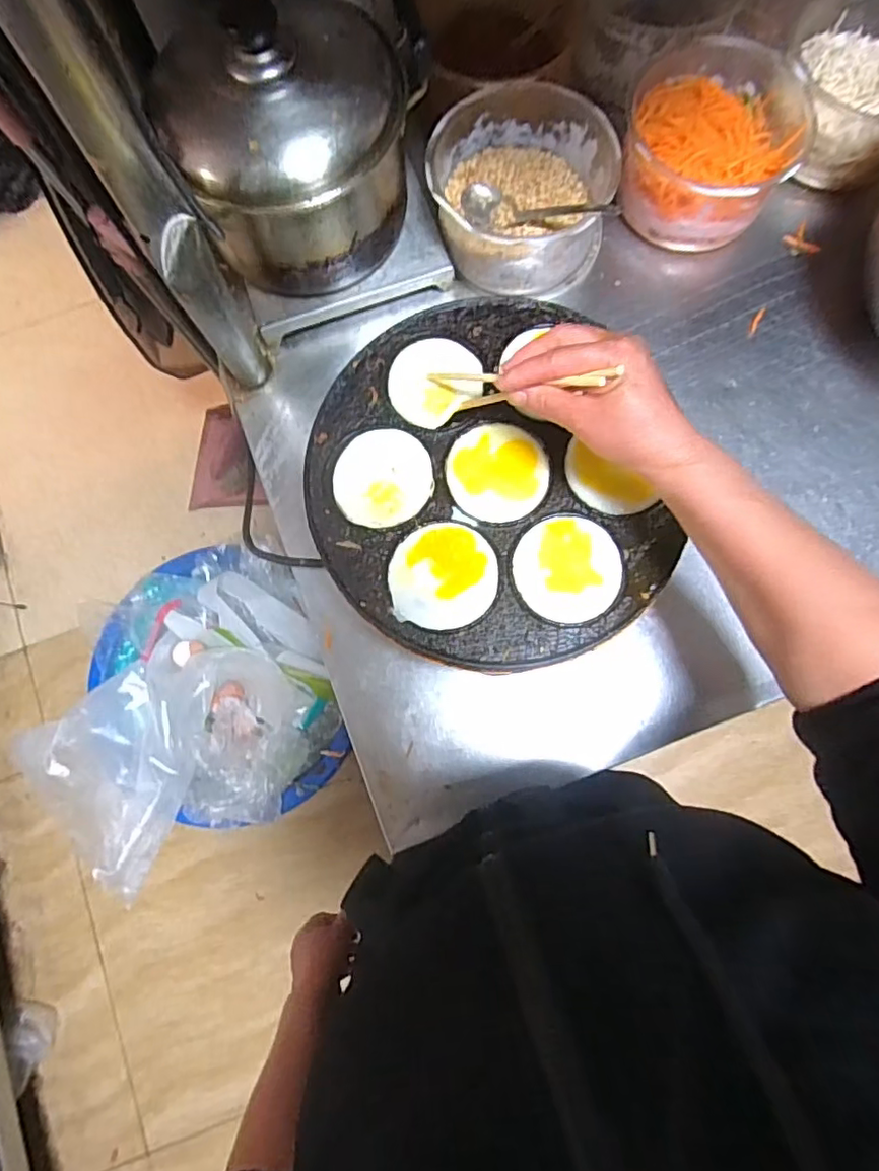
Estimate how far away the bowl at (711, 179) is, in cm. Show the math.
Edges: (711, 35), (711, 251)
Physical size ≈ 22.0 cm
Size in pixels = 251 - 35 = 216 px
Focal length ≈ 600 px
Distance from the camera = focal length * physical size / size in pixels = 600 * 22.0 / 216 = 61.1 cm
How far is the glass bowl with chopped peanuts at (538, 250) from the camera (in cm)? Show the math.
Edges: (524, 80), (524, 295)
Physical size ≈ 21.4 cm
Size in pixels = 295 - 80 = 215 px
Distance from the camera = focal length * physical size / size in pixels = 600 * 21.4 / 215 = 59.7 cm
